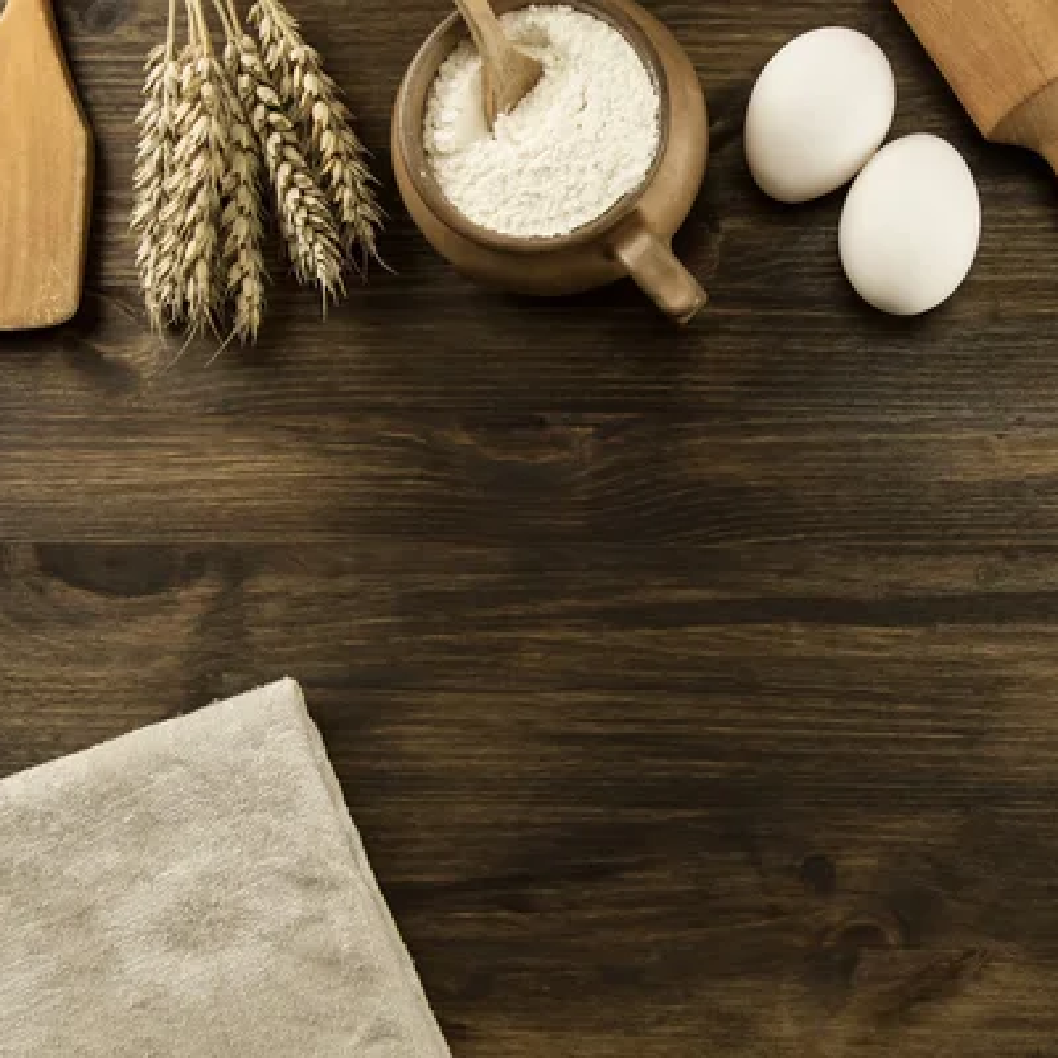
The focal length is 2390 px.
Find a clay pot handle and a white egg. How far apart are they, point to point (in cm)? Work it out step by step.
Clay pot handle: pixel (657, 271), depth ~ 73.0 cm
White egg: pixel (911, 226), depth ~ 74.2 cm
Offset in the image plane ~ 8.0 cm
Depth offset = 74.2 - 73.0 = 1.2 cm
Straight-line distance = sqrt(offset in the image plane**2 + depth offset**2) = sqrt(8.0**2 + 1.2**2) = 8.1 cm
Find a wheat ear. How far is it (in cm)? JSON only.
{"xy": [154, 181], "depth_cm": 76.5}
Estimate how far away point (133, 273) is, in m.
0.785
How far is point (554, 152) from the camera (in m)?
0.729
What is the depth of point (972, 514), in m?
0.773
